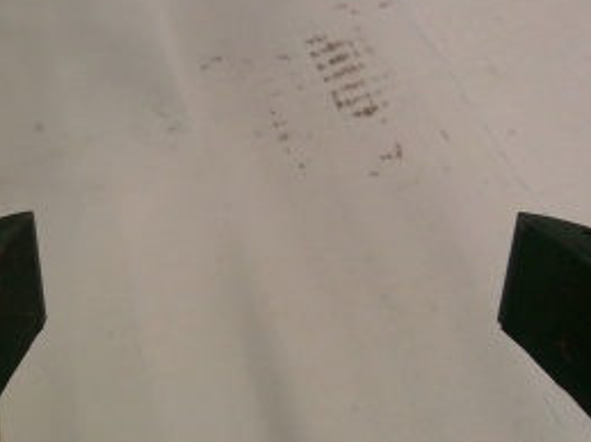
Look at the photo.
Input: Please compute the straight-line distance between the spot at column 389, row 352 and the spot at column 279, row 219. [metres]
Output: around 0.087 metres
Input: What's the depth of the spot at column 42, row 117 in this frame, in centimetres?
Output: around 29.3 centimetres
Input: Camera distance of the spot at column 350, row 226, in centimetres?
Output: around 27.9 centimetres
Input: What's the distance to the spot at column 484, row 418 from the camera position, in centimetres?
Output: around 24.3 centimetres
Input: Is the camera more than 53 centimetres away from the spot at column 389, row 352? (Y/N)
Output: N
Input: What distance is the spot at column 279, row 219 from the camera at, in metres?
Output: around 0.277 metres
